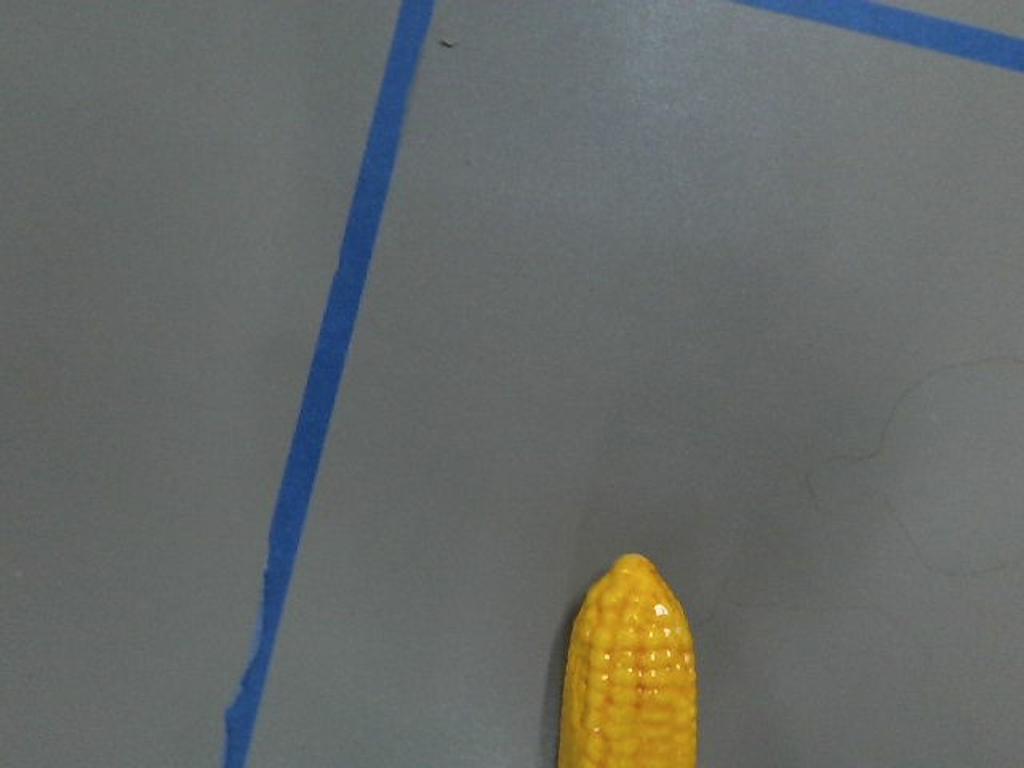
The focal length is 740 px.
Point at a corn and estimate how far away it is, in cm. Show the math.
Position in the image: (631, 671)
Edge pixels: (568, 660), (693, 660)
Size in the image = 693 − 568 = 125 px
True size ≈ 3.4 cm
Distance = focal length × true size / size in the image = 740 × 3.4 / 125 = 20.1 cm
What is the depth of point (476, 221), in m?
0.227
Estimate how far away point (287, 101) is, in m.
0.226
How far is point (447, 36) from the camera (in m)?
0.225
